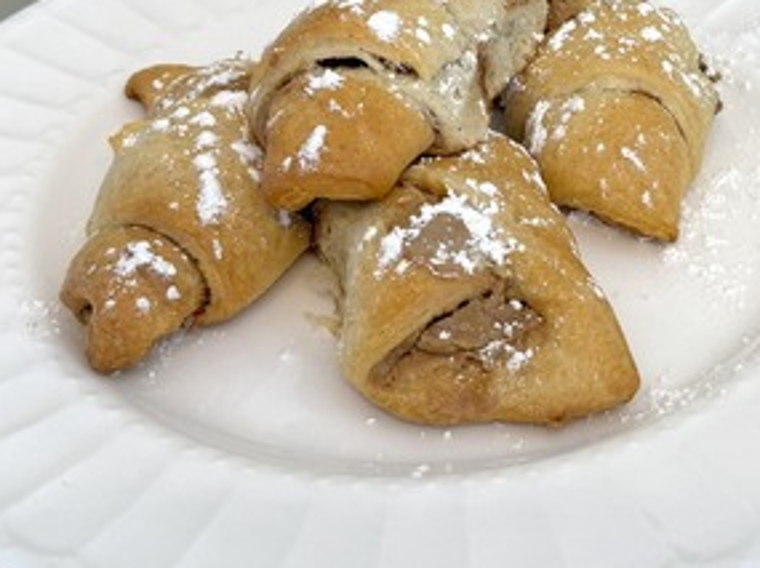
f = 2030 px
To grasp the baked crescent roll at x=470, y=297, the gripper must open about 2.4 in.
